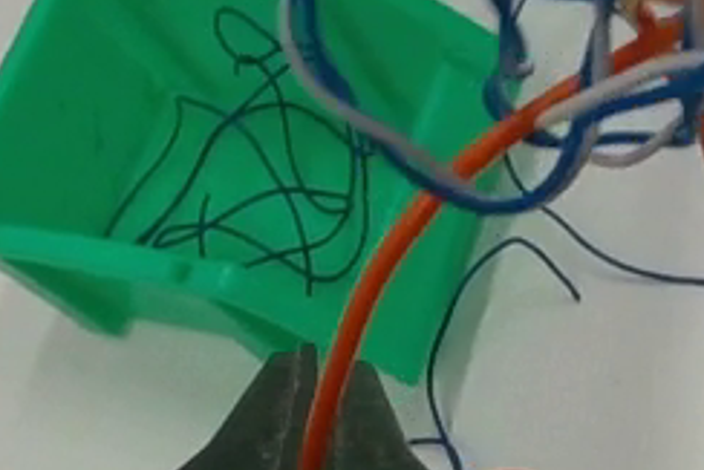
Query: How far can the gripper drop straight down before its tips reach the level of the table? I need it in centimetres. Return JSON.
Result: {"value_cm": 19.4}
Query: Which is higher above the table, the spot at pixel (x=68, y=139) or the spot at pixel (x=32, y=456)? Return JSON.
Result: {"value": "spot at pixel (x=68, y=139)"}
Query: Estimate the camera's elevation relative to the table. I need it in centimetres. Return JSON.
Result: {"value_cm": 31.7}
